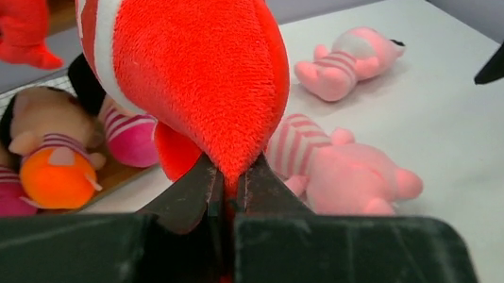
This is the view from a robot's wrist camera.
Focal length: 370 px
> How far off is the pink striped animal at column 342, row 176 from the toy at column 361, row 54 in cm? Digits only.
25.8
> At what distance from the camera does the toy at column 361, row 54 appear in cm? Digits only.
60.5
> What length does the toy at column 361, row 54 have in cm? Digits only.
15.7
